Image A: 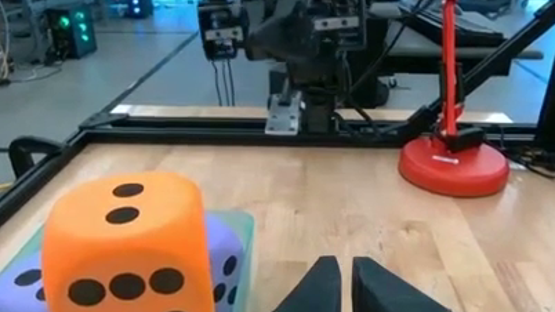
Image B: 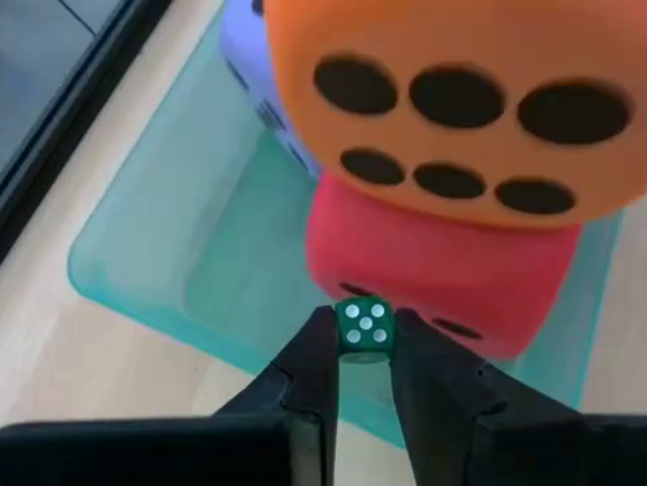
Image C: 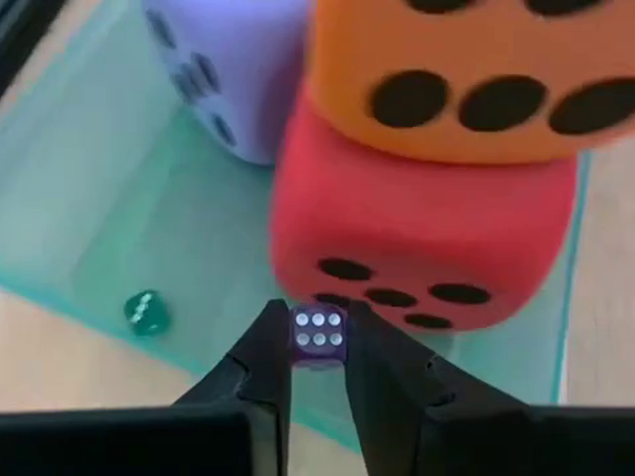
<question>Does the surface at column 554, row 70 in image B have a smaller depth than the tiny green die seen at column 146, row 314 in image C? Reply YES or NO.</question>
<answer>YES</answer>
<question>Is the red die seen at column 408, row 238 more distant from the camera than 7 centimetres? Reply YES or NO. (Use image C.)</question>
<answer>YES</answer>
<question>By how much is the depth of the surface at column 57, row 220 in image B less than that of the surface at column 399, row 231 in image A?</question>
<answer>22.1 centimetres</answer>
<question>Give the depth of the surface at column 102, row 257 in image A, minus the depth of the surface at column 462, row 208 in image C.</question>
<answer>10.4 centimetres</answer>
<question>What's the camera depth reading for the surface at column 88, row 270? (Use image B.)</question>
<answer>25.1 centimetres</answer>
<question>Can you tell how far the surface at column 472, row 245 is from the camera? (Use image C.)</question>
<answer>10.9 centimetres</answer>
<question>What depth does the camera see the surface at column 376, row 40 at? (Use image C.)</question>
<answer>7.9 centimetres</answer>
